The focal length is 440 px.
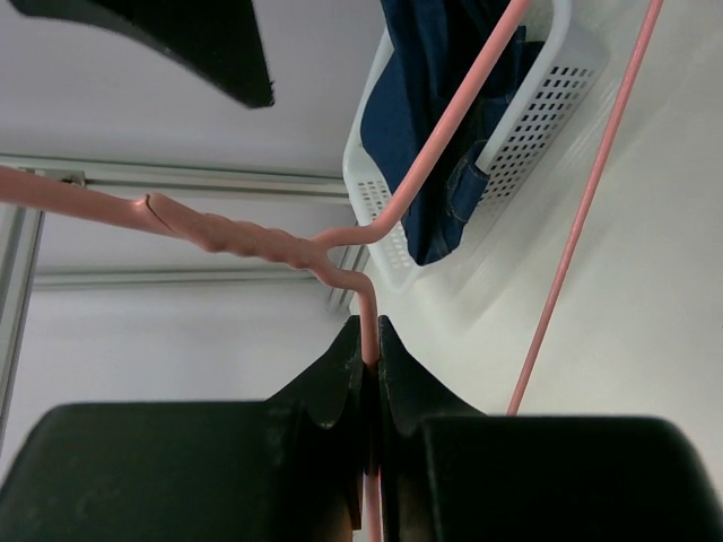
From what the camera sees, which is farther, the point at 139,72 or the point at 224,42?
the point at 139,72

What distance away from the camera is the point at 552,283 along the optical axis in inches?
16.77

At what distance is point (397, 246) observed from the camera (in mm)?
575

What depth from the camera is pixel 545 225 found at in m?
0.446

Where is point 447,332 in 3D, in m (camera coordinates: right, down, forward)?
(0.110, 0.083, 0.605)

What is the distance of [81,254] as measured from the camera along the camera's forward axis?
2.530ft

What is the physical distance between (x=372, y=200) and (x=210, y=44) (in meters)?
0.449

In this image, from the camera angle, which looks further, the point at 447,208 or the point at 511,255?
the point at 511,255

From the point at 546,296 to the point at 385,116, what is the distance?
26.0 centimetres

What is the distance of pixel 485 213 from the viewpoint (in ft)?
1.557

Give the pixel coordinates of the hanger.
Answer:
(244, 236)

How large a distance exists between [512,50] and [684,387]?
1.065 feet

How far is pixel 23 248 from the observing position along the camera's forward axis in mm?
455

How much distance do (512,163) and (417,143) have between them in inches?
3.92

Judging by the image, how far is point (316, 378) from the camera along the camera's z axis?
0.092 metres

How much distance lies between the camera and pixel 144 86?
1.869ft

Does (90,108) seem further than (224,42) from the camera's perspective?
Yes

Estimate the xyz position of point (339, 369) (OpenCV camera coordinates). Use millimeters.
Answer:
(-6, 22, 97)
